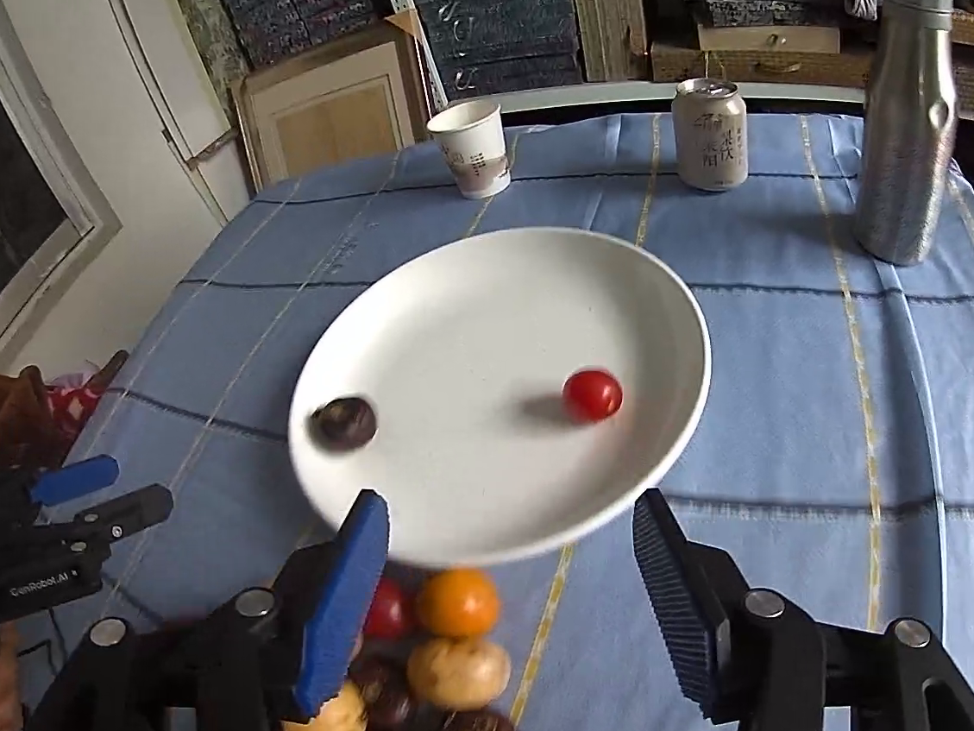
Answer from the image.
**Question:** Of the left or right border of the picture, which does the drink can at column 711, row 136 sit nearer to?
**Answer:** Right

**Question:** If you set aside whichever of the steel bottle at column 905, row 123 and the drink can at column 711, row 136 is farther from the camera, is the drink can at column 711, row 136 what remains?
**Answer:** No

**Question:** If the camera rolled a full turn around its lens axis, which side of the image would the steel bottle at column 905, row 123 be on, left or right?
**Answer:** Right

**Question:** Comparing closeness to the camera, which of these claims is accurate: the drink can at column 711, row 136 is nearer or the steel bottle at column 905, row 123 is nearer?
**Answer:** The steel bottle is nearer

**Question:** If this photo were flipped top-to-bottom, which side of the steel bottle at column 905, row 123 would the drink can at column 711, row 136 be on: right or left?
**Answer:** Left

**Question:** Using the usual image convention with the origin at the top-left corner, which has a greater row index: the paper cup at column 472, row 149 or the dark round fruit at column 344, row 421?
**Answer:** The dark round fruit

